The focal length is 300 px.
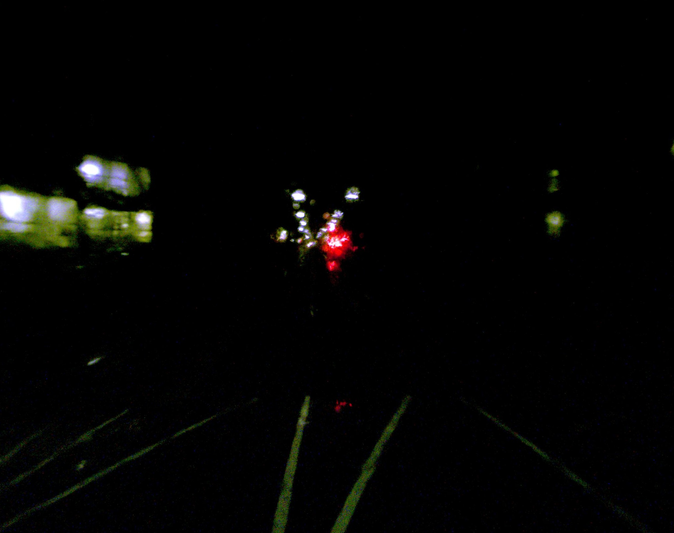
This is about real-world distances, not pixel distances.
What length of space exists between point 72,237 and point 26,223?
6.67ft

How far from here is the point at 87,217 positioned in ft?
49.5

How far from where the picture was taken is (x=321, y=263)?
23.5 metres

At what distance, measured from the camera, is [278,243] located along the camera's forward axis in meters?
55.8

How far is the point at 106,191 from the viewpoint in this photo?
760 inches

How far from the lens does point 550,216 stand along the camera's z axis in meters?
26.4

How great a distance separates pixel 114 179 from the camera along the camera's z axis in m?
19.7

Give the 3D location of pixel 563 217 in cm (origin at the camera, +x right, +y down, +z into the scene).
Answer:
(1724, -386, 2498)

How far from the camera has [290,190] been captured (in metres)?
24.7

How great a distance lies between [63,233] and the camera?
14.6 metres

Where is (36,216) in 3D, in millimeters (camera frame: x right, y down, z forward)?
(-14816, -2373, 13054)

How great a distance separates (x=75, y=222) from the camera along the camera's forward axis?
14.7 meters

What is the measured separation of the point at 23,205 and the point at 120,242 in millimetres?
5291

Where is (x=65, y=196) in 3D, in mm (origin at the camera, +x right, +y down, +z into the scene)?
(-14327, -3619, 14037)
